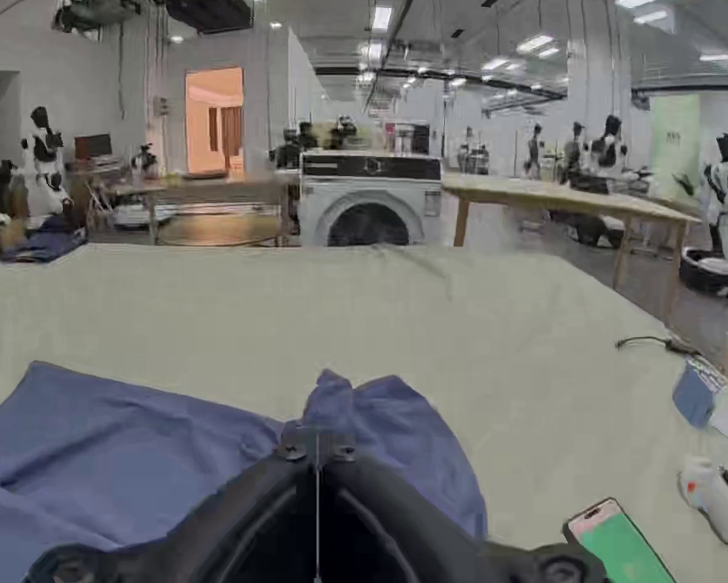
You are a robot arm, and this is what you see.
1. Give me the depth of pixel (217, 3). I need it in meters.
The depth is 3.72 m.
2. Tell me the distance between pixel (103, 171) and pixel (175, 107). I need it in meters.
2.44 m
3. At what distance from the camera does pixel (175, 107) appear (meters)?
Around 5.20 m.
